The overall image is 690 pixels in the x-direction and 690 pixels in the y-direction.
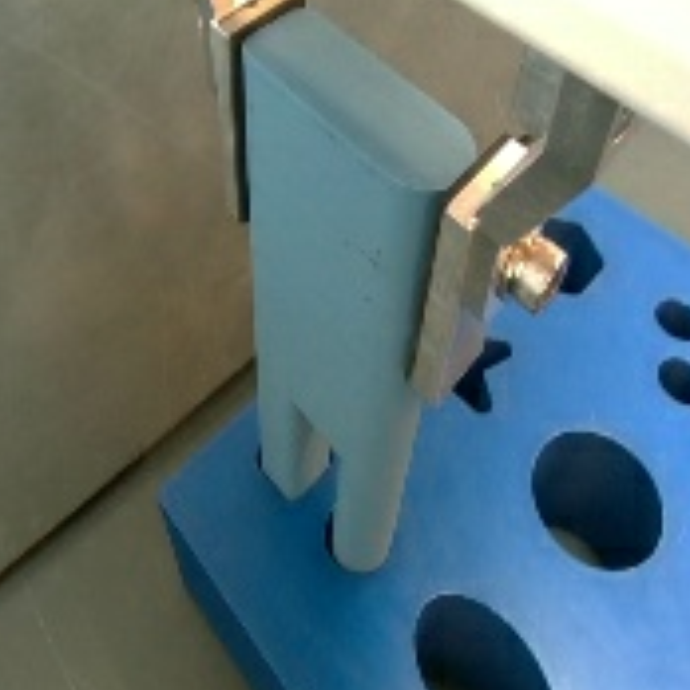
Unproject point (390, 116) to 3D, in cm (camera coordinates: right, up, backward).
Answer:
(0.9, 3.3, -12.4)

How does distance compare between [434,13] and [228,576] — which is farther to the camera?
[434,13]

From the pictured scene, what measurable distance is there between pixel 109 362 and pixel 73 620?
0.083 m

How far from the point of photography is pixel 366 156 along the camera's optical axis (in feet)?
0.388

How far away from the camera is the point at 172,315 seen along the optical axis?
0.283 meters

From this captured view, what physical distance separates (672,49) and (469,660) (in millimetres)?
183

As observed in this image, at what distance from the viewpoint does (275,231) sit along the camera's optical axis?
15.3 cm

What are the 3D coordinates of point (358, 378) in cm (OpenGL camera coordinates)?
(0.3, -0.6, -15.1)

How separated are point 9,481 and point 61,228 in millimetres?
83

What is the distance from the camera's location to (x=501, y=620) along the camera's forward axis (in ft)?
0.643

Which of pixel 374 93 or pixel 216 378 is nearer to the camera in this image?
pixel 374 93

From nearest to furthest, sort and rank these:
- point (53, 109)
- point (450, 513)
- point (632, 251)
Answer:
point (450, 513)
point (53, 109)
point (632, 251)

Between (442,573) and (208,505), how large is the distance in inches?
3.25

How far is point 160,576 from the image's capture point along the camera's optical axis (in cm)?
25.7

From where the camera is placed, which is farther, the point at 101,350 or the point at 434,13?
the point at 434,13

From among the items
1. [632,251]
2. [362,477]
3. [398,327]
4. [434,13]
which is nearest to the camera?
[398,327]

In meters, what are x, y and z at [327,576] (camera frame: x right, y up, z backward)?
(-0.006, -0.058, -0.202)

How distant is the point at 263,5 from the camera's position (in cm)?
13.9

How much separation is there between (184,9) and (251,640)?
216 millimetres

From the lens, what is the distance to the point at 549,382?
9.74 inches

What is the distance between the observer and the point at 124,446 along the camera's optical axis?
0.275 metres

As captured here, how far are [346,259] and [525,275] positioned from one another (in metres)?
0.037

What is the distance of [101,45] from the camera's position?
269mm
